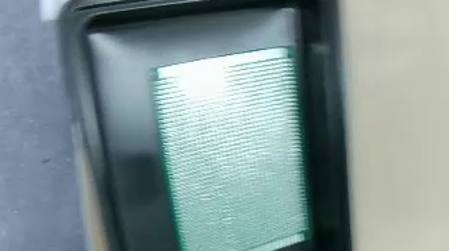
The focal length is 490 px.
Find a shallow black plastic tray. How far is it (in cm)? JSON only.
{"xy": [121, 35], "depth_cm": 22.8}
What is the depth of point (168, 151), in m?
0.251
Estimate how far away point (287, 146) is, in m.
0.282
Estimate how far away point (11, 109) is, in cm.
100.4
